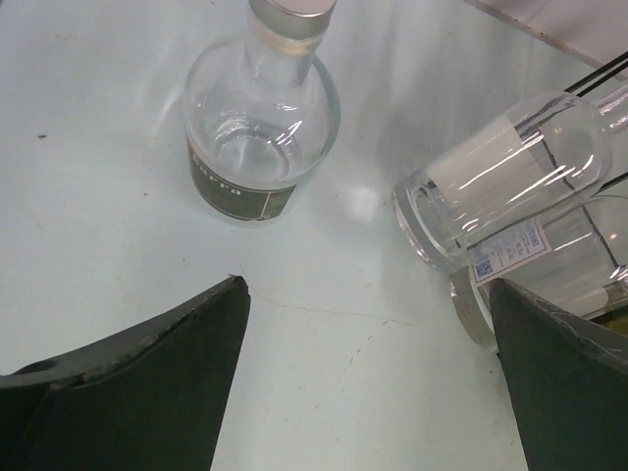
If the silver-capped bottle near [260, 105] were nudged slightly to the right from the camera's view, would the silver-capped bottle near [260, 105] and the wine bottle near [535, 161] end up closer together or further apart?
closer together
If the wine bottle near [535, 161] were moved halfway toward the silver-capped bottle near [260, 105], would it then be right of the silver-capped bottle near [260, 105] in the camera's view?
yes
